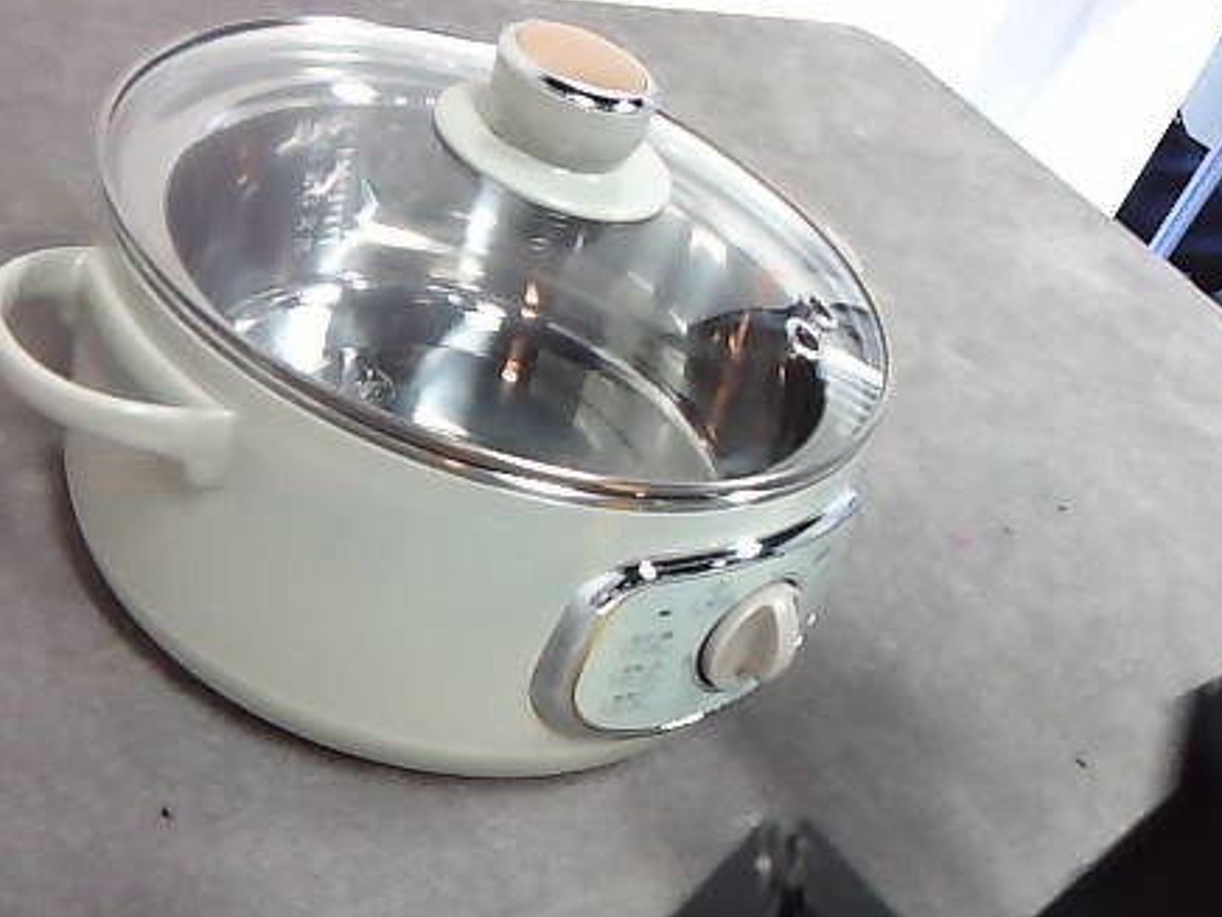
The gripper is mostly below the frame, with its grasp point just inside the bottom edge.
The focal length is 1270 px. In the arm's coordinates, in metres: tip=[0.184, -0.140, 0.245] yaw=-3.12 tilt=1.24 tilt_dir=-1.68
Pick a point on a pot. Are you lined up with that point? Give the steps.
Pot: at (371, 565)
Spot straight below the gripper: below the picture
Error right in the picture ≈ -0.064 m
Error up in the picture ≈ 0.181 m
Picture right, in the arm's axes = (cos(yaw), sin(yaw)) = (cos(-3.12), sin(-3.12)) = (-1.000, -0.022)
Picture up, in the arm's axes = (-sin(yaw), cos(yaw)) = (0.022, -1.000)
Move = error right × picture right + error up × picture up = -0.064 × (-1.000, -0.022) + 0.181 × (0.022, -1.000) = (0.068, -0.180) m
Target = tip + move = (0.184, -0.140) + (0.068, -0.180) = (0.252, -0.320) m
Distance to move = √(0.068² + (-0.180)²) = 0.192 m
Lined up (within 0.02 m)? 0.192 ≥ 0.02, so no
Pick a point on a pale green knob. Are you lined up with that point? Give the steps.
Pale green knob: at (564, 110)
Spot straight below the gripper: below the picture
Error right in the picture ≈ -0.050 m
Error up in the picture ≈ 0.275 m
Picture right, in the arm's axes = (cos(yaw), sin(yaw)) = (cos(-3.12), sin(-3.12)) = (-1.000, -0.022)
Picture up, in the arm's axes = (-sin(yaw), cos(yaw)) = (0.022, -1.000)
Move = error right × picture right + error up × picture up = -0.050 × (-1.000, -0.022) + 0.275 × (0.022, -1.000) = (0.056, -0.274) m
Target = tip + move = (0.184, -0.140) + (0.056, -0.274) = (0.240, -0.414) m
Distance to move = √(0.056² + (-0.274)²) = 0.280 m
Lined up (within 0.02 m)? 0.280 ≥ 0.02, so no
